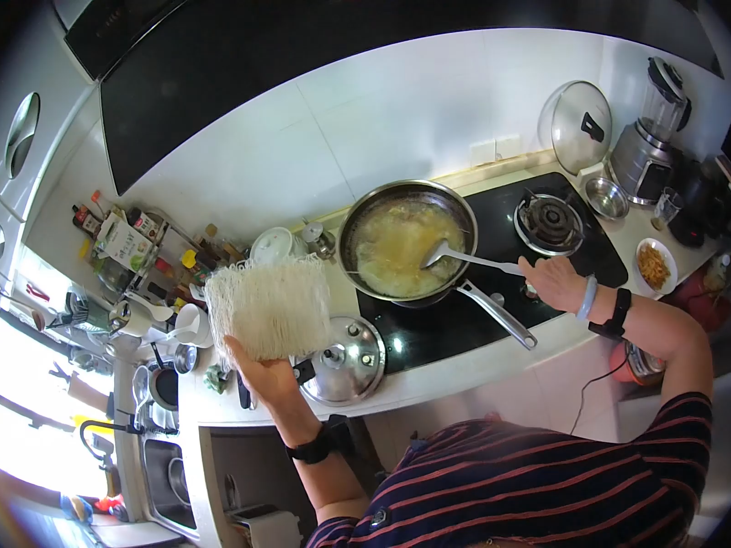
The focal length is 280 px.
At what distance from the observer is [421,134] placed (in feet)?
2.183

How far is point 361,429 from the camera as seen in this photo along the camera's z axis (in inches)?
48.72

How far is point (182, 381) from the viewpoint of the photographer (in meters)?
0.777

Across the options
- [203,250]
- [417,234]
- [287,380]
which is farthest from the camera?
[203,250]

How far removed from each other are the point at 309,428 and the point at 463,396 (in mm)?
966

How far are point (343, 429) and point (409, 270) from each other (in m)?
0.387

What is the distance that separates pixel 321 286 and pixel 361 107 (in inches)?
17.41

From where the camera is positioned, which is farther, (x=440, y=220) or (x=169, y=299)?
(x=169, y=299)

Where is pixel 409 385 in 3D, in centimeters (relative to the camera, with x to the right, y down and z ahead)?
(10.2, 26.1, 61.4)

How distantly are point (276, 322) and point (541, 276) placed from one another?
417mm

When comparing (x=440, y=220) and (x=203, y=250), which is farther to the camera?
(x=203, y=250)

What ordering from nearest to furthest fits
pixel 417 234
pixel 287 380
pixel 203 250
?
pixel 287 380
pixel 417 234
pixel 203 250

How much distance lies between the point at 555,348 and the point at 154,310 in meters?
1.132

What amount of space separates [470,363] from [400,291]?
234 mm

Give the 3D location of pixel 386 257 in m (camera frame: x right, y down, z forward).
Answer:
(0.050, -0.040, 0.667)

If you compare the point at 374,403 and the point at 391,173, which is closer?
the point at 374,403

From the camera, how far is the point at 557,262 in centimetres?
36.9

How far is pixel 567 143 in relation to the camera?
25.07 inches

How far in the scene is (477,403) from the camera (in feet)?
3.571

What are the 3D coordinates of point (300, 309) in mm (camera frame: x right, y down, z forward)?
(-97, 53, 410)

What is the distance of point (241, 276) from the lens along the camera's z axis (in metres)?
0.376

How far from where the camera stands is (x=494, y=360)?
573mm

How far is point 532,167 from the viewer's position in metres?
0.739
